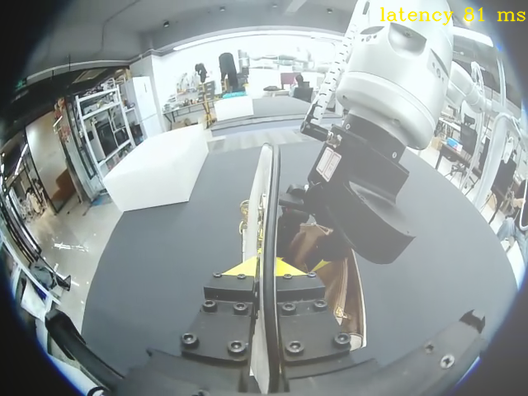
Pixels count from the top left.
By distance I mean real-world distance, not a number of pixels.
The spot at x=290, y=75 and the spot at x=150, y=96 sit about 4047 millimeters from each other.
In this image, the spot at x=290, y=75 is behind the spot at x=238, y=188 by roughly 3256 millimeters.
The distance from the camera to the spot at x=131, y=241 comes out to 381 millimeters.
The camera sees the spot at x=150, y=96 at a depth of 3700 millimeters.
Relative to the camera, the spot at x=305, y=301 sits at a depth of 72 millimeters.
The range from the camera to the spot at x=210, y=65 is 3935 millimeters.
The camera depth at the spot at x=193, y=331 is 51 millimeters.
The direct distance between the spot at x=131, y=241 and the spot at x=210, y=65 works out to 5505 millimeters.
